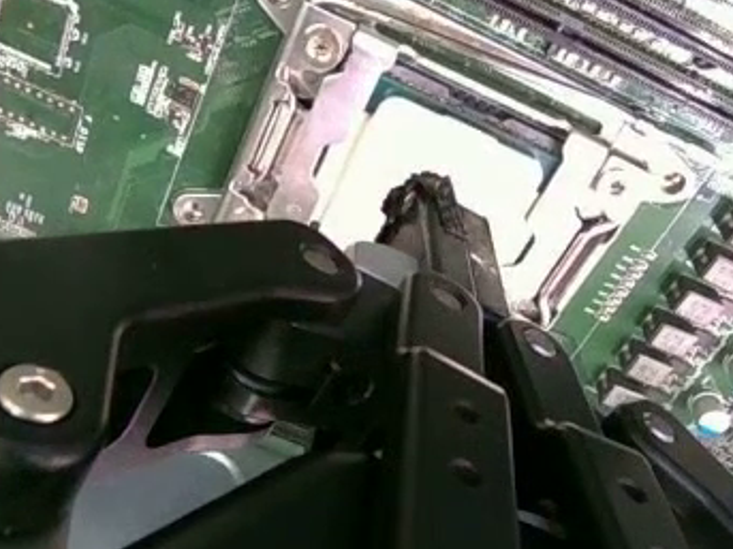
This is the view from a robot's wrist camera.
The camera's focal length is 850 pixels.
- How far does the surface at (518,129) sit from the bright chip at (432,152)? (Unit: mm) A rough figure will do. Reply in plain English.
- 19 millimetres or so.
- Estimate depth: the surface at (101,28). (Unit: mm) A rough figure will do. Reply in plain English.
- It's roughly 183 millimetres from the lens.
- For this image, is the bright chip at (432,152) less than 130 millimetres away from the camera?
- No
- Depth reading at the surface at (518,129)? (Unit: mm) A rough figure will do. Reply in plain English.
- It's roughly 183 millimetres from the lens.
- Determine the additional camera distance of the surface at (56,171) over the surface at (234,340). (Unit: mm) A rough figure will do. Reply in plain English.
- Roughly 93 millimetres.
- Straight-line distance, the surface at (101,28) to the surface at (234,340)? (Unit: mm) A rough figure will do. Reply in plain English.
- About 104 millimetres.
